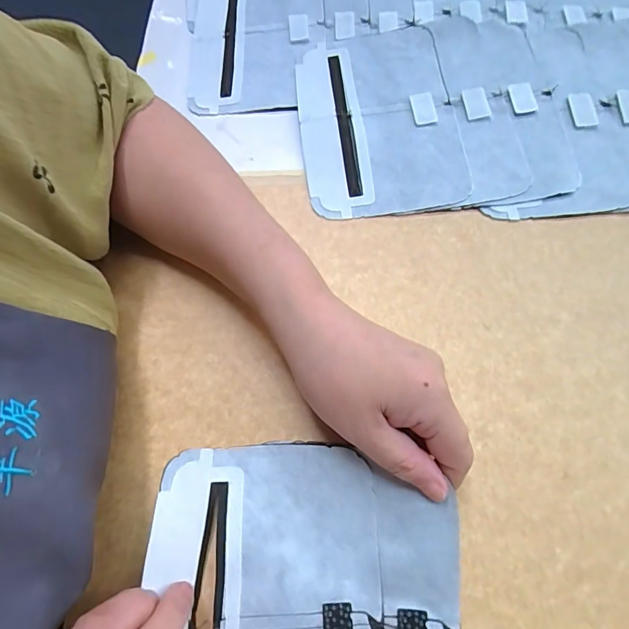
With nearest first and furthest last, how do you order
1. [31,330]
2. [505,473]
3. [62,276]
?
[31,330], [62,276], [505,473]

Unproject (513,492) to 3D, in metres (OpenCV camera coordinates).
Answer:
(0.121, 0.108, 0.252)

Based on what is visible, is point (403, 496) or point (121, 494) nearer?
point (403, 496)

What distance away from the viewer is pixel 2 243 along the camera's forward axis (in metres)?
0.195

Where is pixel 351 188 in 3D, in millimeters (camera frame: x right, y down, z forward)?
(30, -102, 337)

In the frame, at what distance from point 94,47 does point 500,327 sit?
1.042 feet

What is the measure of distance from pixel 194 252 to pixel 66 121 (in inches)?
3.90

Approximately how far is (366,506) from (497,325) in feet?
0.500

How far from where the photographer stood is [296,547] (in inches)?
9.50

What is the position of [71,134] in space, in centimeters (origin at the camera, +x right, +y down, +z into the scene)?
(-13.8, -10.2, 23.6)

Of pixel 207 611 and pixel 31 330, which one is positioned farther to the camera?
pixel 207 611

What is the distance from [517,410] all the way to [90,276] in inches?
10.99

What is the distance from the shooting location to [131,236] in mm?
326

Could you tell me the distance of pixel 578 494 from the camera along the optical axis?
0.817 feet

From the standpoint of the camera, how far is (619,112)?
354 mm

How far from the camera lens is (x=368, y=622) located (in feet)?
0.745

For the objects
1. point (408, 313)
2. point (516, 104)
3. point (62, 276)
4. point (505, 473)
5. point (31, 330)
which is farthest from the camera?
point (516, 104)

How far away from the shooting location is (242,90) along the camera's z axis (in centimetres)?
39.1

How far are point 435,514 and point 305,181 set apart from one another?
0.856ft

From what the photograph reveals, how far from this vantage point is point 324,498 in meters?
0.247

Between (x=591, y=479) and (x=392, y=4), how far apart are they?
1.512ft

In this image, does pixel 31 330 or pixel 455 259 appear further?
pixel 455 259

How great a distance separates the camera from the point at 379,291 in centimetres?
30.5
